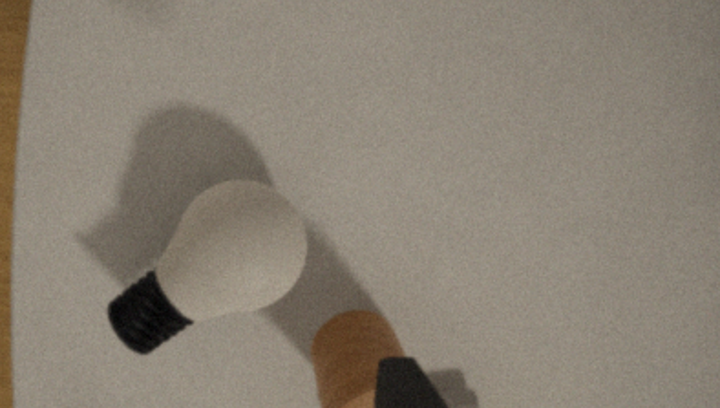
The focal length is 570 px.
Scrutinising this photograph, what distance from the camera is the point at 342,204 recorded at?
22.4 centimetres

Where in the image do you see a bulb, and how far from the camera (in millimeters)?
(214,264), 174 millimeters

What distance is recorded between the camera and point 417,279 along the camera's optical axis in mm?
241

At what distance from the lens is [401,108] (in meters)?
0.217

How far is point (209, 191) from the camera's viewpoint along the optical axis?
0.614 feet

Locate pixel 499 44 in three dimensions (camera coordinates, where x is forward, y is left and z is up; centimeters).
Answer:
(21.8, -5.8, 6.3)

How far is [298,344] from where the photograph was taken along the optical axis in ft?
0.785

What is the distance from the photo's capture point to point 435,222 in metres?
0.234

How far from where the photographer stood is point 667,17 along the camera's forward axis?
0.230 m

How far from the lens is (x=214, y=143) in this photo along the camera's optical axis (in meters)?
0.207

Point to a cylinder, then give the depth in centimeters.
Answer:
(351, 385), 19.1 centimeters
